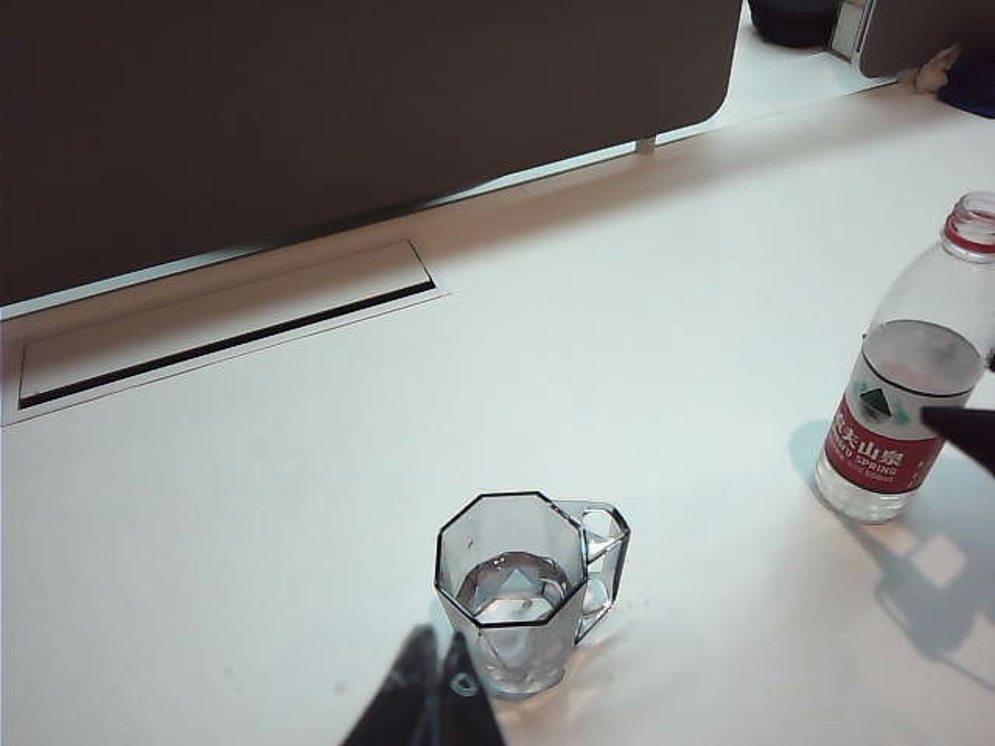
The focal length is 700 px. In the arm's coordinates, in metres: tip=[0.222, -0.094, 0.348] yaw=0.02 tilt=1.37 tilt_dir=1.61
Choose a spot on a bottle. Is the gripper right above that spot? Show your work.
Bottle: pixel (927, 348)
Spot straight below the gripper: below the image
Offset right in the image ≈ 0.215 m
Offset up in the image ≈ 0.252 m
Image right, in the arm's axes = (cos(yaw), sin(yaw)) = (cos(0.02), sin(0.02)) = (1.000, 0.020)
Image up, in the arm's axes = (-sin(yaw), cos(yaw)) = (-0.020, 1.000)
Move = offset right * image right + offset up * image up = 0.215 * (1.000, 0.020) + 0.252 * (-0.020, 1.000) = (0.210, 0.256) m
New position = tip + move = (0.222, -0.094) + (0.210, 0.256) = (0.432, 0.162) m
Length of the move = sqrt(0.210^2 + 0.256^2) = 0.331 m
Lined up (within 0.02 m)? 0.331 >= 0.02, so no
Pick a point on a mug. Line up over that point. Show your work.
Mug: pixel (530, 563)
Spot straight below the gripper: below the image
Offset right in the image ≈ -0.004 m
Offset up in the image ≈ 0.203 m
Image right, in the arm's axes = (cos(yaw), sin(yaw)) = (cos(0.02), sin(0.02)) = (1.000, 0.020)
Image up, in the arm's axes = (-sin(yaw), cos(yaw)) = (-0.020, 1.000)
Move = offset right * image right + offset up * image up = -0.004 * (1.000, 0.020) + 0.203 * (-0.020, 1.000) = (-0.008, 0.203) m
New position = tip + move = (0.222, -0.094) + (-0.008, 0.203) = (0.214, 0.109) m
Length of the move = sqrt((-0.008)^2 + 0.203^2) = 0.203 m
Lined up to begin with (within 0.02 m)? 0.203 >= 0.02, so no
